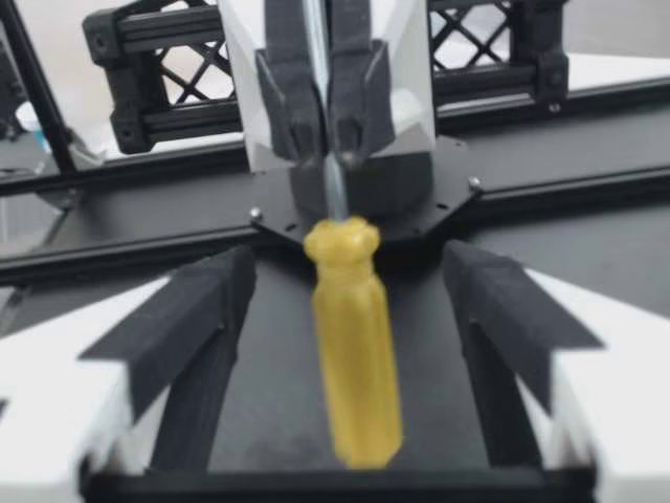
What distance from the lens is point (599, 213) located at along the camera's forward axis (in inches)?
22.28

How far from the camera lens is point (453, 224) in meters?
0.581

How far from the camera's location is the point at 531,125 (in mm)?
714

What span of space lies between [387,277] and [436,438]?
165 millimetres

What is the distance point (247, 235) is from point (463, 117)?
0.290 meters

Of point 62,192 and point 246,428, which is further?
point 62,192

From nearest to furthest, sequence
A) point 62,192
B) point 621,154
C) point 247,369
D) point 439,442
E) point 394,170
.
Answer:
point 439,442 < point 247,369 < point 394,170 < point 621,154 < point 62,192

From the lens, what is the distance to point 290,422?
423 millimetres

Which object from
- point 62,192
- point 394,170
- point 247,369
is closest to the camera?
point 247,369

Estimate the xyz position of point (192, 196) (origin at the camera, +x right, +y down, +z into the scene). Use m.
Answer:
(-0.144, -0.067, 0.687)

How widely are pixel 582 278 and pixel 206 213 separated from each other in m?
0.353

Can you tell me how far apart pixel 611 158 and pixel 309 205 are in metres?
0.296

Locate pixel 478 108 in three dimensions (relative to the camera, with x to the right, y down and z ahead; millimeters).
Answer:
(161, -167, 730)

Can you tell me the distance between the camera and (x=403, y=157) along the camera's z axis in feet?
1.793

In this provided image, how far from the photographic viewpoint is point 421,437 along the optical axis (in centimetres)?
39.9

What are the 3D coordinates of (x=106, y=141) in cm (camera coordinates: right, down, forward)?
(-25.5, -13.5, 75.4)

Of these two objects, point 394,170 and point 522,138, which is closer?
point 394,170

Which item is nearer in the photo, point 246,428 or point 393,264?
point 246,428

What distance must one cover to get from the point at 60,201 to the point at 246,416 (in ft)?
1.347

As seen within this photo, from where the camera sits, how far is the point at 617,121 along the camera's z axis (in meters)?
0.696

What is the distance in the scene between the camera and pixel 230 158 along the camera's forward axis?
0.736 m

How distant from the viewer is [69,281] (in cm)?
59.6

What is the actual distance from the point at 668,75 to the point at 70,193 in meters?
0.666
